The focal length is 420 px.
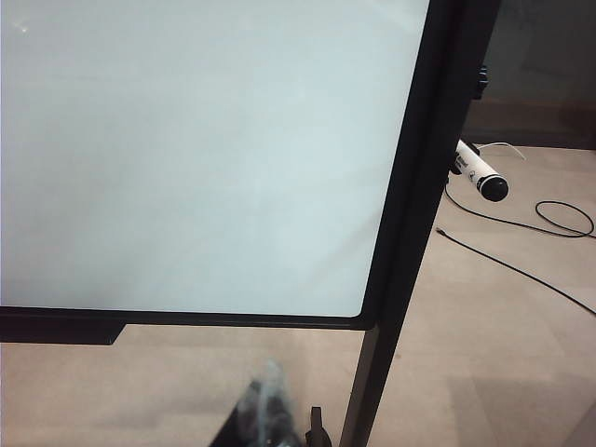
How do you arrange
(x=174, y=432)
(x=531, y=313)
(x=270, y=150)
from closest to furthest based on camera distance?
1. (x=270, y=150)
2. (x=174, y=432)
3. (x=531, y=313)

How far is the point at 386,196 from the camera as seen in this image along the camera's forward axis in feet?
1.04

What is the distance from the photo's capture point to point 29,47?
25.6cm

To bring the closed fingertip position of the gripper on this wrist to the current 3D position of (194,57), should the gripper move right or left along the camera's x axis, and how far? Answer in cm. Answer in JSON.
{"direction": "left", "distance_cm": 5.8}

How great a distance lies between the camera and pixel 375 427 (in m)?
0.99

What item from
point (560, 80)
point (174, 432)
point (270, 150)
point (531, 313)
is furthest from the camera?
point (560, 80)

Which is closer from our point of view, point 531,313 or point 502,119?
point 531,313

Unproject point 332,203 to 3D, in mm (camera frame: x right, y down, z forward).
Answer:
(22, -14, 320)

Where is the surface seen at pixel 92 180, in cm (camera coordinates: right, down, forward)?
(-15.0, -3.0, 30.3)

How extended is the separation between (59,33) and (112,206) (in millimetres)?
119

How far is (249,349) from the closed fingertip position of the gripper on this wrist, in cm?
118.7

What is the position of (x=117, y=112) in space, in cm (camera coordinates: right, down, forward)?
(-12.1, -7.2, 27.8)

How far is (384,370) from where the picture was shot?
16.42 inches

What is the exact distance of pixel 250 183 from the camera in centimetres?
30.8

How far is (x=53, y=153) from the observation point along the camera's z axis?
292 mm

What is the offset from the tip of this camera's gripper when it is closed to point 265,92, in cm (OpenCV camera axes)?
(-1.5, -12.0, 17.6)

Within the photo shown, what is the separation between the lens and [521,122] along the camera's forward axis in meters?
2.38

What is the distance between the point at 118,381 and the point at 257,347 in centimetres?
37.3

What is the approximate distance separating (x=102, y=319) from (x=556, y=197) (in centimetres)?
214.7

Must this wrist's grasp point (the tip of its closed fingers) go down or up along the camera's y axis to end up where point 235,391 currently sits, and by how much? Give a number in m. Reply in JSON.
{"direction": "down", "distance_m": 0.407}

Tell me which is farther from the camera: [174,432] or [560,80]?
[560,80]

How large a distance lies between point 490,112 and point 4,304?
2458 millimetres

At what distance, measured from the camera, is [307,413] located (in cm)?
107.8

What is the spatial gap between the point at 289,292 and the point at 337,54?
0.650 feet

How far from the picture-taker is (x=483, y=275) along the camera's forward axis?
4.890 feet

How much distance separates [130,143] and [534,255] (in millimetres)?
1663

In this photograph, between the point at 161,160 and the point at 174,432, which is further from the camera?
the point at 174,432
